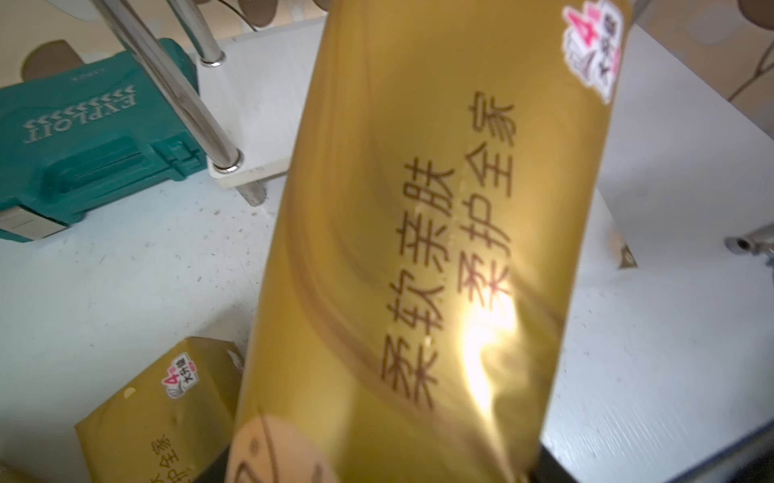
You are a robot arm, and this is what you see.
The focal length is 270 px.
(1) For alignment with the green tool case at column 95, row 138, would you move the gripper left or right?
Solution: The green tool case at column 95, row 138 is positioned to the gripper's left.
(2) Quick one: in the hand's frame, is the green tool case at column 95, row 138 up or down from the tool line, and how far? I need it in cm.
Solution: For the arm to point straight at the green tool case at column 95, row 138, its up/down shift in the gripper's own frame is 4.9 cm up.
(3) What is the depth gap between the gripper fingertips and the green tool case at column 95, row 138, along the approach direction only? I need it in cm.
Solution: The along-axis distance from the fingertips to the green tool case at column 95, row 138 works out to 25.1 cm.
